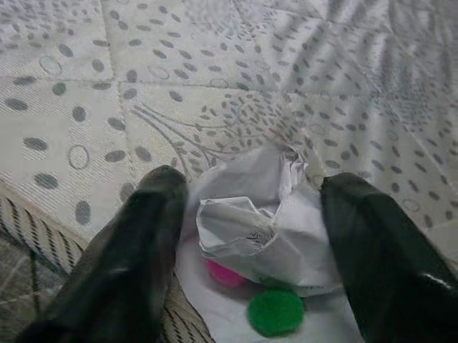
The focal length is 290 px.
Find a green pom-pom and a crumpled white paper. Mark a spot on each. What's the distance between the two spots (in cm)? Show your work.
Green pom-pom: at (275, 311), depth: about 9.1 cm
Crumpled white paper: at (265, 222), depth: about 8.6 cm
Offset across the image: about 2.9 cm
Depth offset = 9.1 - 8.6 = 0.5 cm
Straight-line distance = sqrt(offset across the image^2 + depth offset^2) = sqrt(2.9^2 + 0.5^2) = 2.9 cm
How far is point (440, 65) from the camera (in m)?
0.31
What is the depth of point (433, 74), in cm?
29.1
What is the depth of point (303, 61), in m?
0.21
